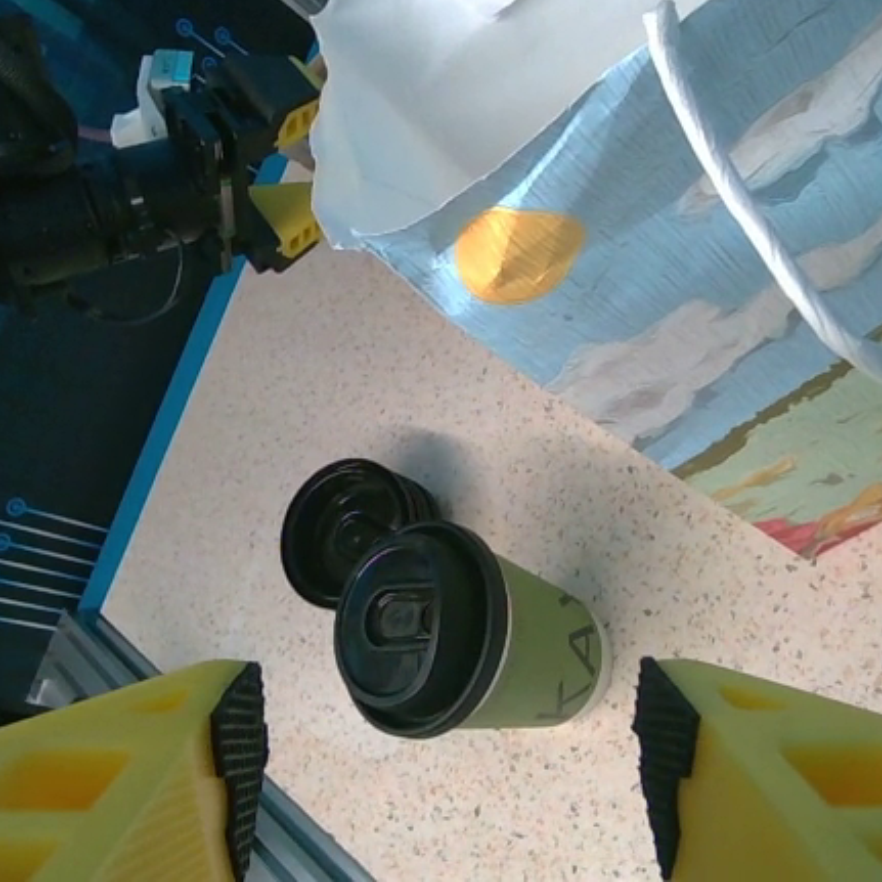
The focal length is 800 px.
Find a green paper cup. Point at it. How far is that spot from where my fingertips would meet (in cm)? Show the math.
Where the fingertips would meet: pixel (448, 696), depth: about 9.3 cm
Green paper cup: pixel (455, 637), depth: about 30.4 cm
Ahead = object depth - fingertip depth = 30.4 - 9.3 = 21.1 cm
Right of the fingertips: about 0.6 cm
Down from the fingertips: about 5.6 cm
Straight-line distance = sqrt(ahead^2 + right^2 + down^2) = sqrt(21.1^2 + 0.6^2 + 5.6^2) = 21.8 cm
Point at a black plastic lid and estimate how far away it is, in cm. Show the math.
Pixel: (355, 502)
Edges: (286, 574), (399, 475)
Apparent span = sqrt((399 - 286)^2 + (574 - 475)^2) = 150 px
Actual span: about 9.1 cm
Depth = focal length * actual span / apparent span = 800 * 9.1 / 150 = 48.5 cm
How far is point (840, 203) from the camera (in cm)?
18.6
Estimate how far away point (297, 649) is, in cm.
55.1
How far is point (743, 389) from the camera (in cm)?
24.0
